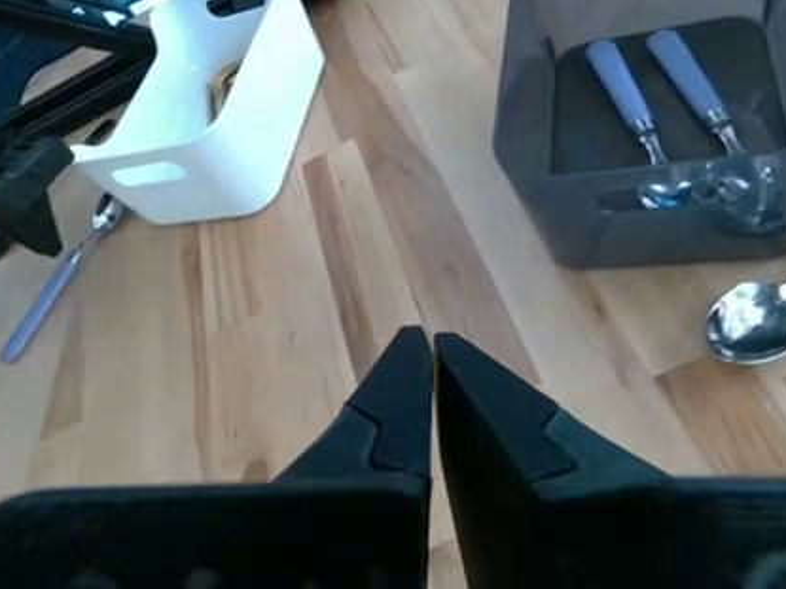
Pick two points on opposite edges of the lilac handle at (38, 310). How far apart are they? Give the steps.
True size ≈ 10.0 cm
Edge pixels: (4, 362), (80, 249)
Size in the image = √((80 − 4)² + (362 − 249)²) = 136 px
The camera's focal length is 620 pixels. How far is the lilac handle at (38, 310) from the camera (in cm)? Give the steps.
Depth = focal length × true size ÷ size in the image = 620 × 10.0 ÷ 136 = 45.6 cm
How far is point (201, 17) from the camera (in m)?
0.527
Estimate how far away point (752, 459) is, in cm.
23.8
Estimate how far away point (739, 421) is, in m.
0.247
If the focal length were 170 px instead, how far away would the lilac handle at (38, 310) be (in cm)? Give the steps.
Depth = focal length × true size ÷ size in the image = 170 × 10.0 ÷ 136 = 12.5 cm
